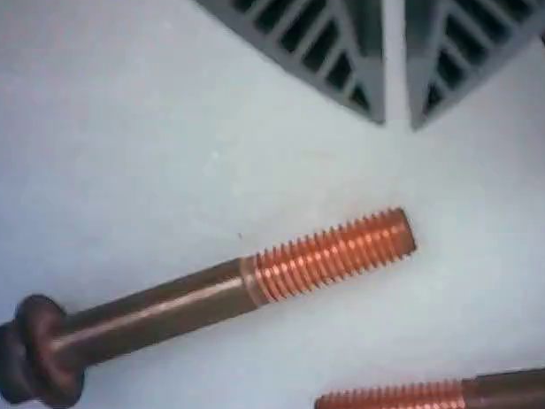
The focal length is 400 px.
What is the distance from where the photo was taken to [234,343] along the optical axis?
15.8cm

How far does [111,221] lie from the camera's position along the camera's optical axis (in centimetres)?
17.0

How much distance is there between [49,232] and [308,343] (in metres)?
0.116

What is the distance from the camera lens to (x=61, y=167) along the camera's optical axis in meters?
0.174

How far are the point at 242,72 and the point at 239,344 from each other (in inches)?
4.77

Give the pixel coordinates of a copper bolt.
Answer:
[211,297]

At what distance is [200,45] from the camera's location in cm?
19.1

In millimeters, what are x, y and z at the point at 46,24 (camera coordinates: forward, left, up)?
(191, 108, 86)

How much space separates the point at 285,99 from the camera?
185mm

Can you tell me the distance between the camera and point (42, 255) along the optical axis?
0.165 meters

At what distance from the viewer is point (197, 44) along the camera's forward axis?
7.52 inches

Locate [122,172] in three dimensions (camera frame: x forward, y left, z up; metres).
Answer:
(0.175, 0.065, 0.014)

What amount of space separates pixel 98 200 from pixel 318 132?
101mm

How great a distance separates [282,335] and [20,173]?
13.1 cm

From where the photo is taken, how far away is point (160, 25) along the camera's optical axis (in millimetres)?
193
